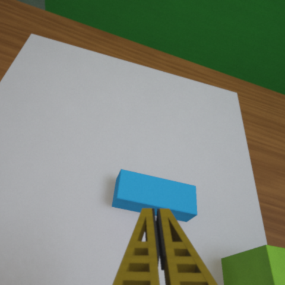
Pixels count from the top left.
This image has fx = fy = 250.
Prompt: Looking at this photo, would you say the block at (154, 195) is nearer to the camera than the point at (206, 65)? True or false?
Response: true

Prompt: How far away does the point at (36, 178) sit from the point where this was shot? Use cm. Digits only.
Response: 21.0

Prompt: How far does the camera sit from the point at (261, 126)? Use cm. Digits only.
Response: 34.2

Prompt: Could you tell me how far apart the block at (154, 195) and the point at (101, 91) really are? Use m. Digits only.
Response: 0.146

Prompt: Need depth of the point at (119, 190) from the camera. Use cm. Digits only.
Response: 20.3

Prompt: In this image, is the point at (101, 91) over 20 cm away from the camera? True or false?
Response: true

